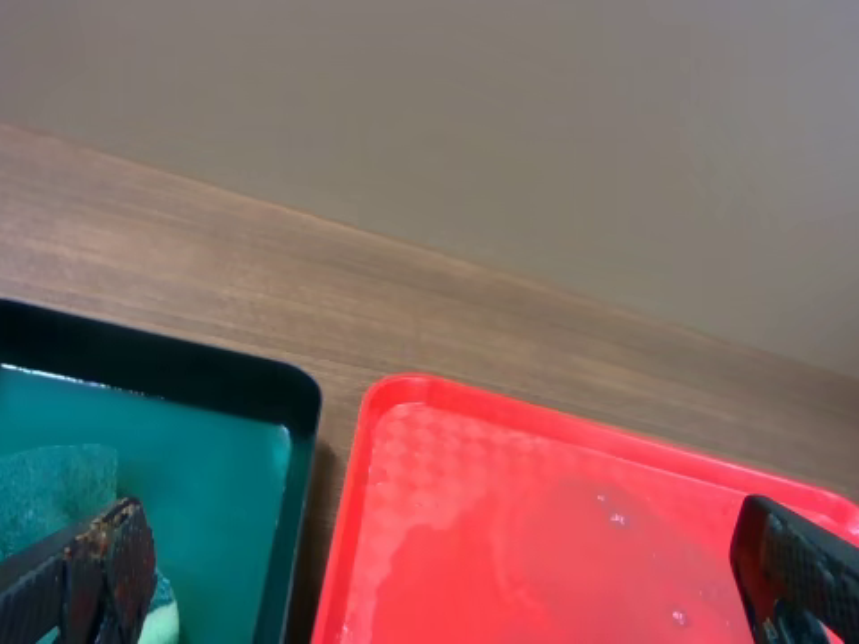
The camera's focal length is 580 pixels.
How far is the red tray @ (537, 526) from the end effector fingertips in cm? Tell me briefly.
I estimate 26.2 cm.
Along the viewing direction, how far away is the green sponge @ (33, 491) in cm? Tell me briefly.
It's about 22.6 cm away.
Looking at the image, is the green sponge @ (33, 491) situated on the gripper's left or right? Tell me briefly.
left
